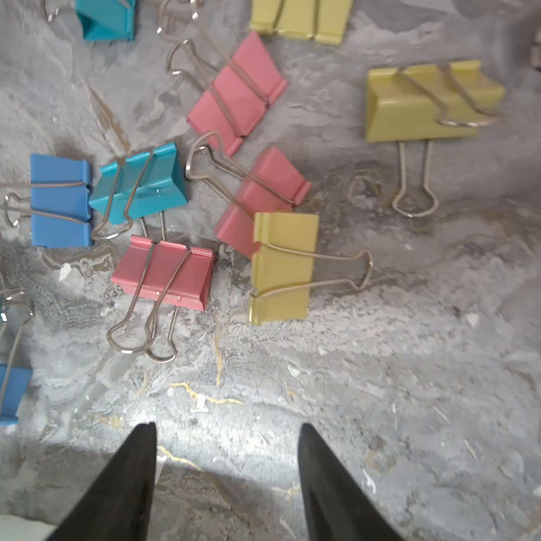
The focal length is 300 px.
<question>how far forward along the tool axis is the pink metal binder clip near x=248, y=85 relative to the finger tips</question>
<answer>Still 121 millimeters.</answer>
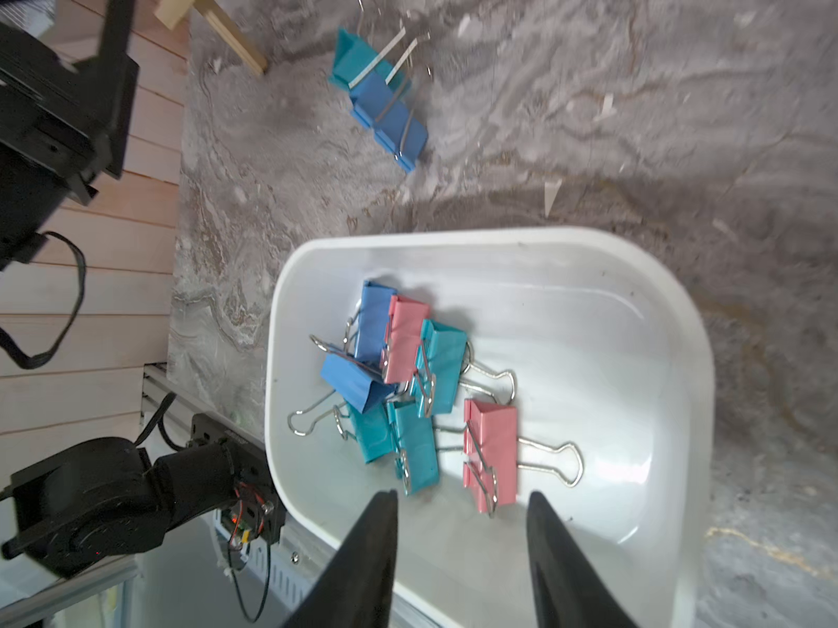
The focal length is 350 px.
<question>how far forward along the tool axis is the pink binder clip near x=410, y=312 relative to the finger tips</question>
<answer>Still 142 millimeters.</answer>
